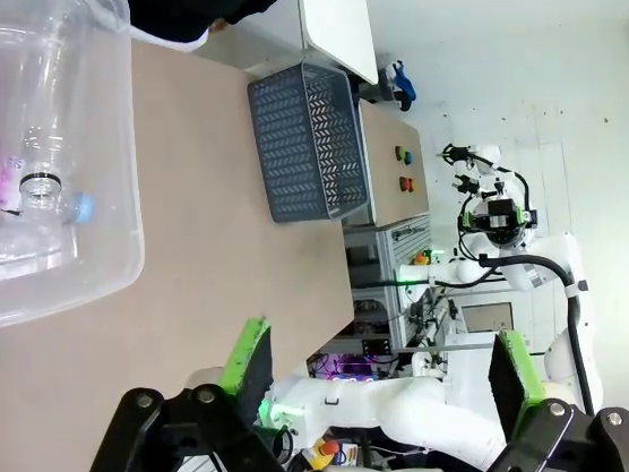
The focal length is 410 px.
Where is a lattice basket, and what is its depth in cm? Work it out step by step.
Pixel: (304, 139)
Opposite edges: (296, 64), (322, 219)
Size in pixels = √((322 − 296)² + (219 − 64)²) = 157 px
Real size ≈ 28.4 cm
Distance from the camera = focal length × real size / size in pixels = 410 × 28.4 / 157 = 74.2 cm
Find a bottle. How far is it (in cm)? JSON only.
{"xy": [39, 187], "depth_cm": 35.1}
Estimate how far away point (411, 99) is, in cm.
316.9
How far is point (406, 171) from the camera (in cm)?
243.9
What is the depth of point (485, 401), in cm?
190.1
